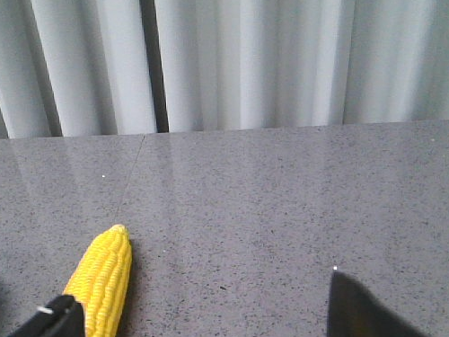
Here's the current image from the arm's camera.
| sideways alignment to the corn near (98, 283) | Left: 8.4 cm. |
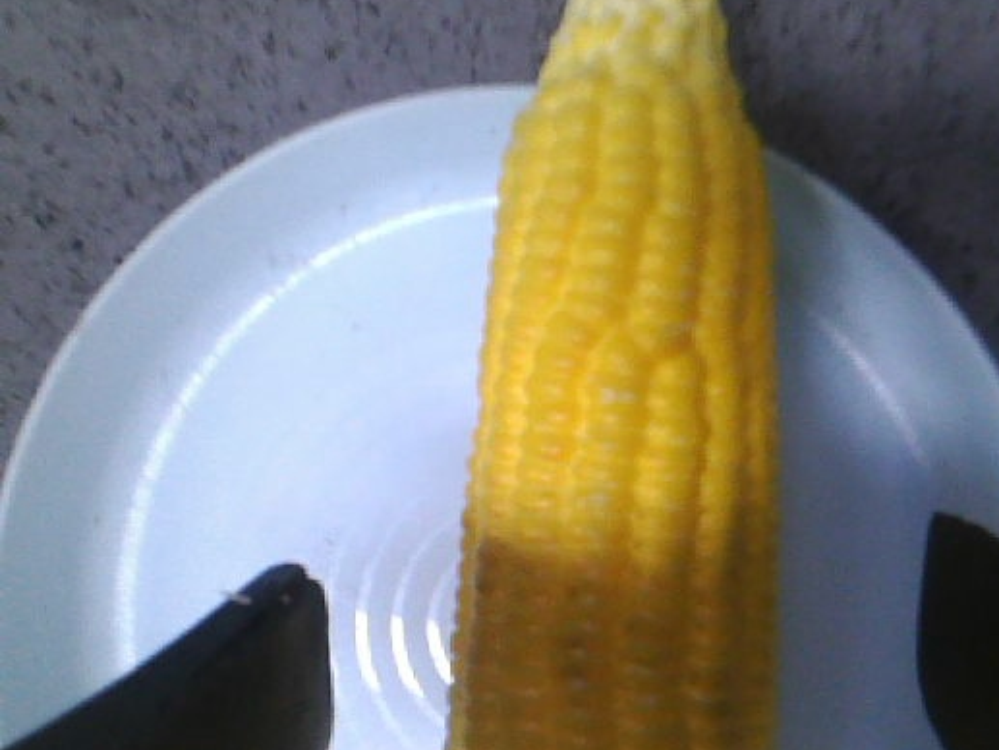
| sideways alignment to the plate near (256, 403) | Left: 7.2 cm. |
